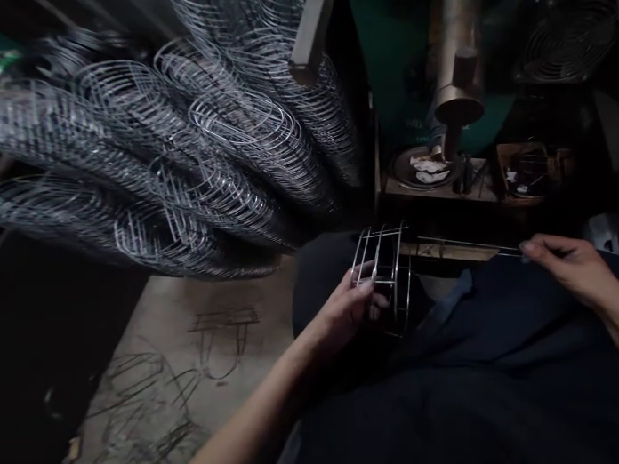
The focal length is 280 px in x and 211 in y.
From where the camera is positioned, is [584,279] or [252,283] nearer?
[584,279]

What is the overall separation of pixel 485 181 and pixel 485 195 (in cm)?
7.2

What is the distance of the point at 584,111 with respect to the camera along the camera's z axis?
1.783 feet

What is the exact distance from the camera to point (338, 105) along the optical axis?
58.2 cm

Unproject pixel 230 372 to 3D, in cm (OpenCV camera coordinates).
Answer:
(-23.1, 59.1, 108.1)

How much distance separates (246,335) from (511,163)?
1.17 m

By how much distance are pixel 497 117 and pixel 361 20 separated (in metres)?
0.44

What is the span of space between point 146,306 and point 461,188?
1309 mm

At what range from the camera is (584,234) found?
59.0 cm

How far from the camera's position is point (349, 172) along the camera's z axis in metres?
0.91

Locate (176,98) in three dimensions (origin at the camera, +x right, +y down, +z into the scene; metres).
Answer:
(-0.261, -0.361, 0.628)

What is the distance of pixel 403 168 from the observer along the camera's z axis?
29.90 inches

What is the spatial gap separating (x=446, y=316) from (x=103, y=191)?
2.648ft

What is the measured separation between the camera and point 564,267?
24.7cm

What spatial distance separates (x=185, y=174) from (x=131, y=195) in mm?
236

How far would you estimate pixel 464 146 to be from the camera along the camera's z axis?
75.2cm

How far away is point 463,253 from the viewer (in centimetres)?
77.0

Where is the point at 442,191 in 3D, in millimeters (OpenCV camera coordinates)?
(406, -164, 786)

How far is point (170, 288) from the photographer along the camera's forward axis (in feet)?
4.22
